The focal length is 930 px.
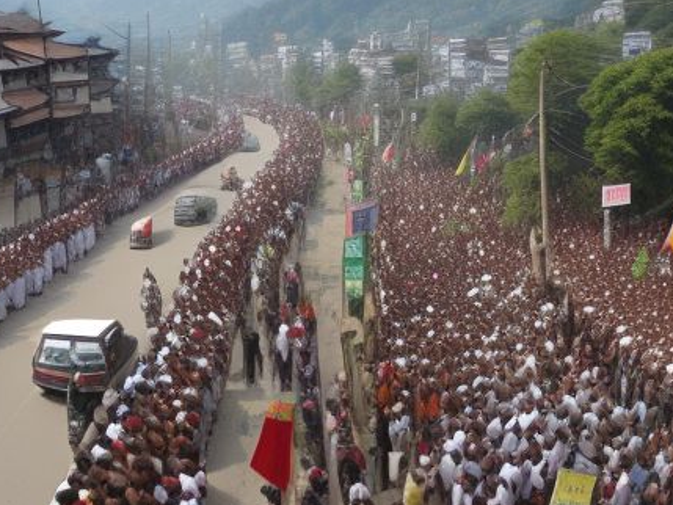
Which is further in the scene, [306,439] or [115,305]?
[115,305]

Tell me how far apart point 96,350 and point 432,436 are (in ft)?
16.7

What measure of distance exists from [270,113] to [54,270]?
58.2m

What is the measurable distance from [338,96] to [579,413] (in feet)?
201

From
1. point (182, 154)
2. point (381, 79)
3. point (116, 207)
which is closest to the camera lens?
point (116, 207)

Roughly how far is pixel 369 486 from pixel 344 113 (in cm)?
5533

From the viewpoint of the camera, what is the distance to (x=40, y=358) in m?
13.8

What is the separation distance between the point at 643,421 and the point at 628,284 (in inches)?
230

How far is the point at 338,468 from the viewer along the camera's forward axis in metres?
11.0

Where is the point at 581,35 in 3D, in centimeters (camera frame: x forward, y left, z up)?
(3425, -909, 807)

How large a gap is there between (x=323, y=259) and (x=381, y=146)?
25.3 meters

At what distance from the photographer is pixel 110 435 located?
1058 centimetres

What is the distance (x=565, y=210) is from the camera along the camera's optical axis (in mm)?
27392

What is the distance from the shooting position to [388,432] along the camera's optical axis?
12.0 meters

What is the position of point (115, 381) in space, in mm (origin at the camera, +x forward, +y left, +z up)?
(13440, 3168, -1853)

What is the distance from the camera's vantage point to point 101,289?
2106cm

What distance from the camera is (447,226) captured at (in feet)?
82.4

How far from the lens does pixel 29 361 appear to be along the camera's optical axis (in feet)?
52.7

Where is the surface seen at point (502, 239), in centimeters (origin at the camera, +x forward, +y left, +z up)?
(2380, -427, 34)

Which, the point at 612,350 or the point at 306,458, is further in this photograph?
the point at 612,350

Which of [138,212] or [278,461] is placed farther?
[138,212]

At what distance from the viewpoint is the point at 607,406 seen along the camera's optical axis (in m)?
12.0

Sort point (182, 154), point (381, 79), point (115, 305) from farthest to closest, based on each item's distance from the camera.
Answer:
point (381, 79)
point (182, 154)
point (115, 305)
